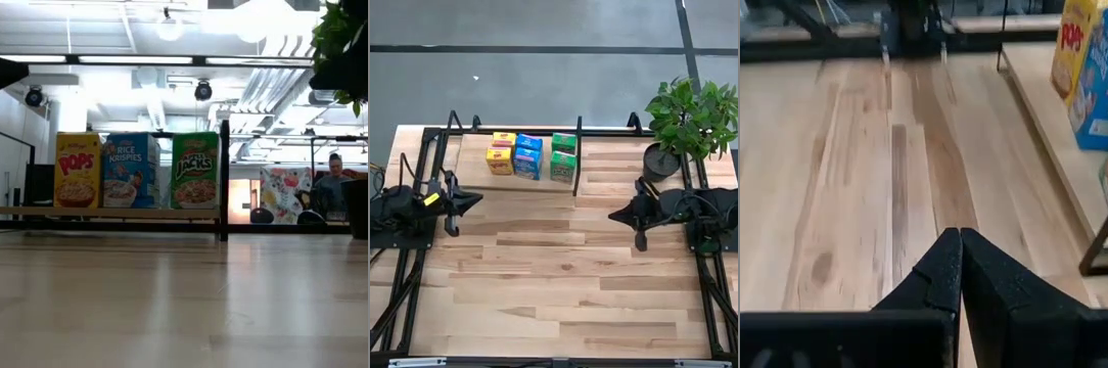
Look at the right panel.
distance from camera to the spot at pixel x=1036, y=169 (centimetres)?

39.6 centimetres

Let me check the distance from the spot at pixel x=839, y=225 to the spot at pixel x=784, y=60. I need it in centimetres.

42.1 centimetres

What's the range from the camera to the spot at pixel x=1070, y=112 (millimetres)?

386 millimetres

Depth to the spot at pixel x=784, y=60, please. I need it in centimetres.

61.6 centimetres

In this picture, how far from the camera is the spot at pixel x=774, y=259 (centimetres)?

31.8 centimetres

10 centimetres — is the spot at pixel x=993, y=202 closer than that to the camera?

no

